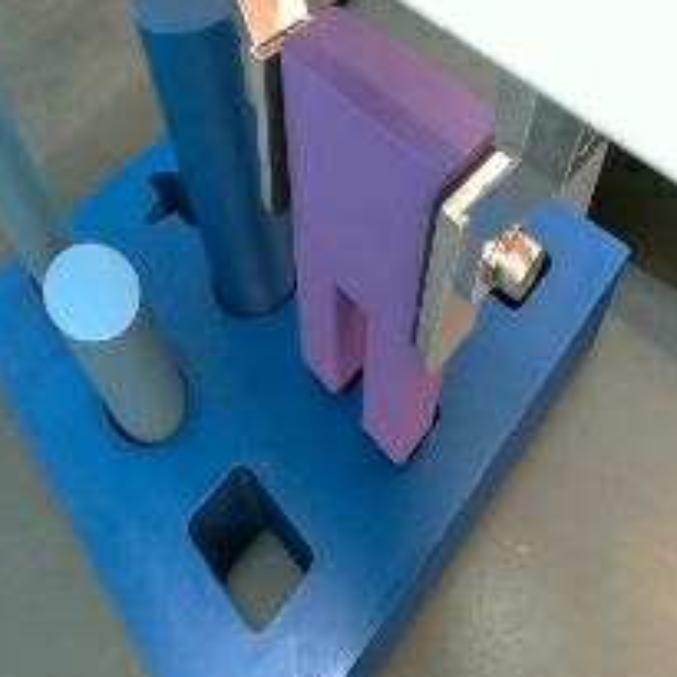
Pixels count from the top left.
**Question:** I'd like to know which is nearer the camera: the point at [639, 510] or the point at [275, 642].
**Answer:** The point at [275, 642], I think.

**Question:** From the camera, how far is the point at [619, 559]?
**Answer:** It's roughly 22.0 cm from the lens.

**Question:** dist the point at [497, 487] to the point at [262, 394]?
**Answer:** Somewhere around 10.8 cm.

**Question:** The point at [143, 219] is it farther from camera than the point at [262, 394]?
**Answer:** yep

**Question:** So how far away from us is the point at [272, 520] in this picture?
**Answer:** About 21.9 cm.

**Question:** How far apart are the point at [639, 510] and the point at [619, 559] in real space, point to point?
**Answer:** Approximately 2.1 cm.

